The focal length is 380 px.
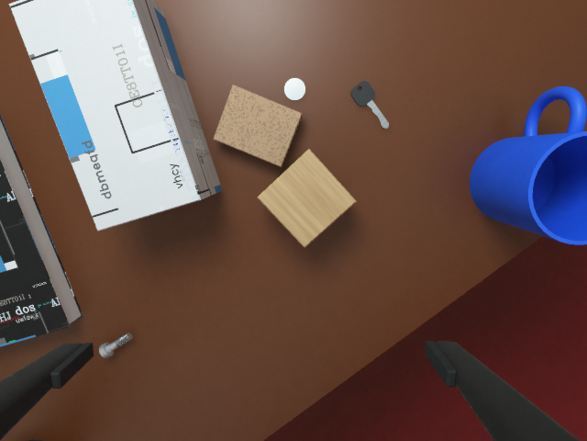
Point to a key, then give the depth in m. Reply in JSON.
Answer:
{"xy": [367, 99], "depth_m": 0.359}

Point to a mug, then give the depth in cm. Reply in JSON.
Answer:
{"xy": [555, 179], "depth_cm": 36.5}

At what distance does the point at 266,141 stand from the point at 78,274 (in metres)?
0.241

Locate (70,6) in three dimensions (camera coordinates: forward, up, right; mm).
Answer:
(275, 153, -161)

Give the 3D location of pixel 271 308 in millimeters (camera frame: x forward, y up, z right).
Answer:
(399, -91, -22)

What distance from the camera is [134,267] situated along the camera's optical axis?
395mm

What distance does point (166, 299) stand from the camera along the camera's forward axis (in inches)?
15.74

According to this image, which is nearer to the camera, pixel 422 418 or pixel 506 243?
pixel 506 243

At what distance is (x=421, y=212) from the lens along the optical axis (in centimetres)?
37.9

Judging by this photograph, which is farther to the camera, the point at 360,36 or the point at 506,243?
the point at 506,243

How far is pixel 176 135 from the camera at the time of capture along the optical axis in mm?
289

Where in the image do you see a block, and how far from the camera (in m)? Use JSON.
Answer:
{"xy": [306, 198], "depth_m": 0.319}

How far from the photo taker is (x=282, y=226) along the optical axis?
38.4 centimetres

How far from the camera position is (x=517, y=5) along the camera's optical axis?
0.346 meters

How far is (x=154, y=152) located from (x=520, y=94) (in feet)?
1.090

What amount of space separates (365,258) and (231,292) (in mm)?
142

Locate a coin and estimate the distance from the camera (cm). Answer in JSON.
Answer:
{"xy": [294, 89], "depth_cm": 36.0}

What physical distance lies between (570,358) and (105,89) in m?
0.767

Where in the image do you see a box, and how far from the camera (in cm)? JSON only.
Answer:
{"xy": [257, 126], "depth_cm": 34.8}

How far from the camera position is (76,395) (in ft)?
1.380

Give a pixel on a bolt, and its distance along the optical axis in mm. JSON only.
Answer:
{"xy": [110, 347], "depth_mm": 398}

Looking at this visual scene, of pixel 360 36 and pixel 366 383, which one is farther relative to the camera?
pixel 366 383

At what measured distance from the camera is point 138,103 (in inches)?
11.25
